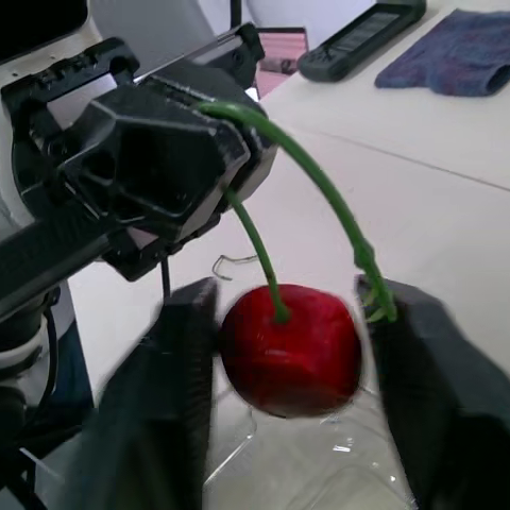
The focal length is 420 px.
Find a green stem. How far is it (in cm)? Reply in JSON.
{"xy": [281, 308], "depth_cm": 8.4}
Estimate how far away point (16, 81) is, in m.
0.111
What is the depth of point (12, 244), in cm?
10.4
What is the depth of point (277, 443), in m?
0.279
